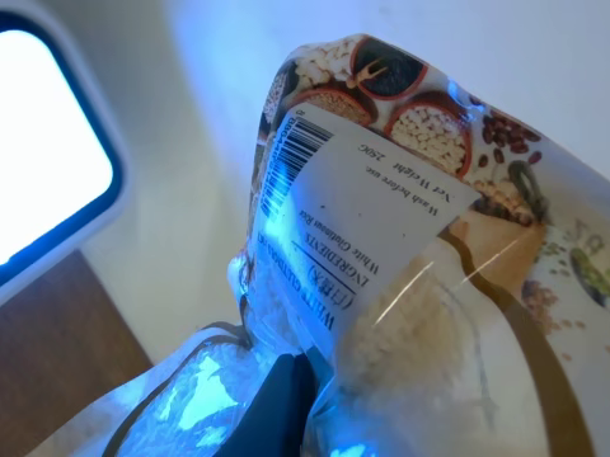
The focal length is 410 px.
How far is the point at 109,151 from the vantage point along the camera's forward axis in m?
0.173

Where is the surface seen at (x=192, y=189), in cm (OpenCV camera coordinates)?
(-6.0, -2.1, 22.2)

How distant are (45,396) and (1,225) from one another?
13.8 centimetres

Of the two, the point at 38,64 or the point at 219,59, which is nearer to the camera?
the point at 38,64

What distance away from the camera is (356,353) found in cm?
8.8

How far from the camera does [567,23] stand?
0.485 feet

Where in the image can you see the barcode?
(290, 160)

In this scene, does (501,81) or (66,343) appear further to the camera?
(66,343)

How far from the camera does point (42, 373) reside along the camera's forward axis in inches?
9.17

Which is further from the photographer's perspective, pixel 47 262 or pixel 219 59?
pixel 219 59

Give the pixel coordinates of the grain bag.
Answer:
[445, 254]

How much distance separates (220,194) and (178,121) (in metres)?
0.043

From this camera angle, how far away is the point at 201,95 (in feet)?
0.629

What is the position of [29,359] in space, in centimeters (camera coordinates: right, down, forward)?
(-15.0, 7.2, 22.6)

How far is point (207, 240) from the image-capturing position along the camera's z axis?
24.0 centimetres

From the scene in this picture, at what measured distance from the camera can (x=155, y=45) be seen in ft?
0.598

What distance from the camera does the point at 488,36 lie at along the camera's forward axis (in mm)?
155

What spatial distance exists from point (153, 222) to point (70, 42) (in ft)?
0.353

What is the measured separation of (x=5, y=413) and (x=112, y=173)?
0.465ft
